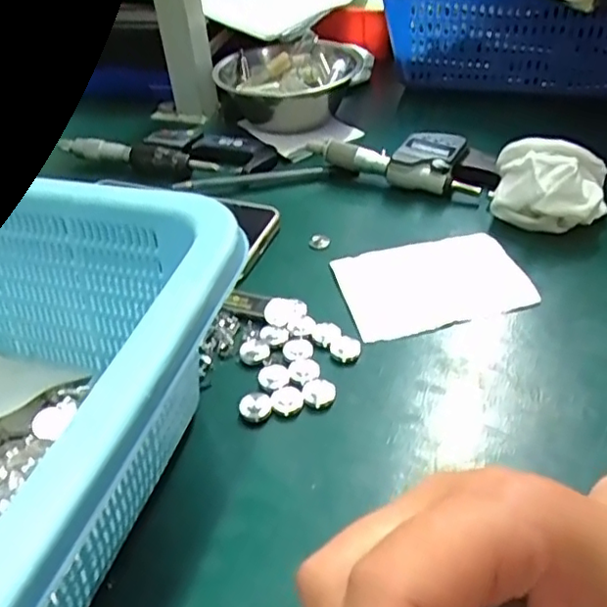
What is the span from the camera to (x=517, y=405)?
0.953 ft

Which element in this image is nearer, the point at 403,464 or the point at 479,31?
the point at 403,464

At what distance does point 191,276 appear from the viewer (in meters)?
0.228

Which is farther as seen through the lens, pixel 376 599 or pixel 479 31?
pixel 479 31

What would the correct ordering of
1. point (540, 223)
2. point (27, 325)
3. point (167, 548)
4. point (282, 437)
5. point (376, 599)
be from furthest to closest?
point (540, 223) → point (27, 325) → point (282, 437) → point (167, 548) → point (376, 599)

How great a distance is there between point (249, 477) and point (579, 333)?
18.8cm

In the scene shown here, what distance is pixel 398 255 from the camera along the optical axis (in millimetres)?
385

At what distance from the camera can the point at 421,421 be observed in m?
0.289

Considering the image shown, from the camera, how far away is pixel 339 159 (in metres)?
0.465

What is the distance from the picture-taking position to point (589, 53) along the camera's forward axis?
50.1cm

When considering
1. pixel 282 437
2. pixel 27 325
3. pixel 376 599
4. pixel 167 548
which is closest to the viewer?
pixel 376 599

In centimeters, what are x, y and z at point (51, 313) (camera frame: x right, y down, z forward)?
(-12.8, 0.5, 31.2)

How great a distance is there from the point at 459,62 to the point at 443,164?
0.167m

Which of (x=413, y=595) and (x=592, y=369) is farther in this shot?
(x=592, y=369)

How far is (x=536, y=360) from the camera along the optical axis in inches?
12.18

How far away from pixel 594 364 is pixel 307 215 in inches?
8.56

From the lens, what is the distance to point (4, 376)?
1.069 feet

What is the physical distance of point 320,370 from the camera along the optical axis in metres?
0.316

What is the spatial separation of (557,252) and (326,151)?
0.183 m

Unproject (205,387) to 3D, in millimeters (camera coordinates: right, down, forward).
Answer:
(-51, 43, 318)

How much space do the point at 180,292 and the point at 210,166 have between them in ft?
0.937

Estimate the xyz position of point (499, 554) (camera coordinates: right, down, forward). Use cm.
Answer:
(4.1, 5.2, 12.8)

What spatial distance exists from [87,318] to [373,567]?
0.724ft
